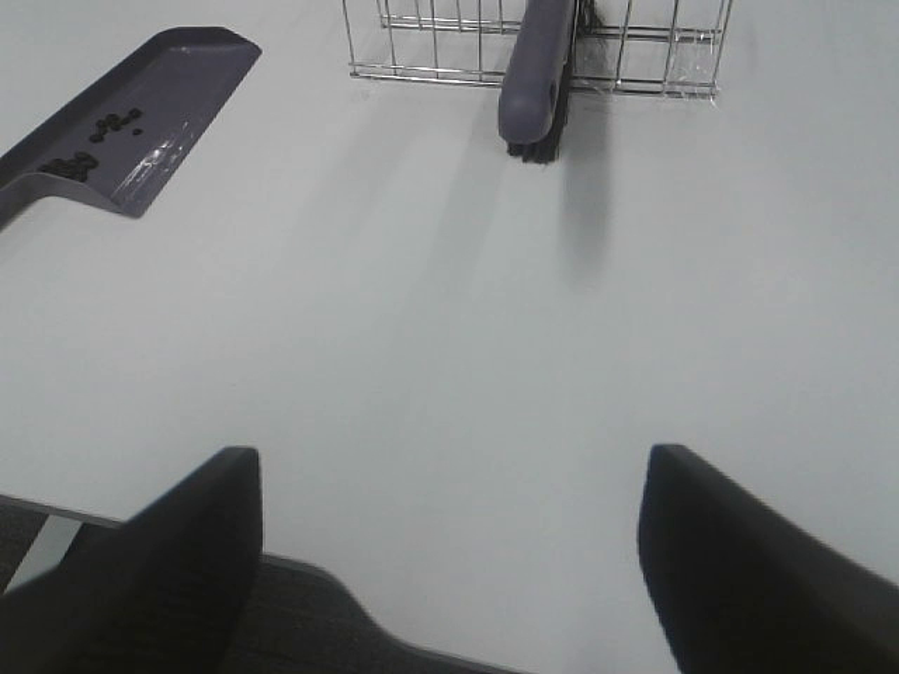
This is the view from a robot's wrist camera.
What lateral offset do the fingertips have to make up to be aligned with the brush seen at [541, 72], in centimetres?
5.1 cm to the right, roughly.
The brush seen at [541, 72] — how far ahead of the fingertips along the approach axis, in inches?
Looks like 10.5 in.
